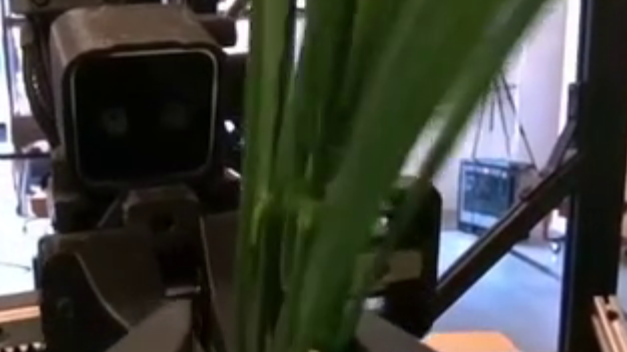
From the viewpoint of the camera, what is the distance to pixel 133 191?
0.187m

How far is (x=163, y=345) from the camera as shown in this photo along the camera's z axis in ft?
0.273

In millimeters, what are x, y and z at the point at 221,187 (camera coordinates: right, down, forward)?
(-29, 3, 197)

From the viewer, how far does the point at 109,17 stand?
0.185 metres

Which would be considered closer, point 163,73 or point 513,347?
point 163,73

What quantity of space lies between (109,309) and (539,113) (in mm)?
4653

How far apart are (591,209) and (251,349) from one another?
1.834 ft

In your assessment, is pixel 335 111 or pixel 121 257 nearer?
pixel 335 111

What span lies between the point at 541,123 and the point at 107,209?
460.7 centimetres

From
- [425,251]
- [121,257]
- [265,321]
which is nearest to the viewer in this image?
[265,321]

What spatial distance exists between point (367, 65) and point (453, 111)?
0.012m

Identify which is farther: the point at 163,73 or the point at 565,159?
the point at 565,159

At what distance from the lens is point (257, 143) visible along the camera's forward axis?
102mm

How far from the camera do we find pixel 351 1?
0.266 feet

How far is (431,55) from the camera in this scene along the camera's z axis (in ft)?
0.243

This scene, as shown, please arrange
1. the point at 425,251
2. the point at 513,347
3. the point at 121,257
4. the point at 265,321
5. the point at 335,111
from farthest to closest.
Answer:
the point at 513,347 → the point at 425,251 → the point at 121,257 → the point at 265,321 → the point at 335,111

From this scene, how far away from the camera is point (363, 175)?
8.3 centimetres

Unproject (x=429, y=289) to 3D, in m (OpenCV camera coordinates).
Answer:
(0.037, 0.038, 0.221)

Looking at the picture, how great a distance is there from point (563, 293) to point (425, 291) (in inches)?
18.29

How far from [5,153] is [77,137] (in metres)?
3.851

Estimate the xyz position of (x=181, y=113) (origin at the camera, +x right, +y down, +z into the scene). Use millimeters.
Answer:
(-39, -18, 186)

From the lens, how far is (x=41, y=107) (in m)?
0.202

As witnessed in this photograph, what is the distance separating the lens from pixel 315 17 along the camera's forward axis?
83 mm
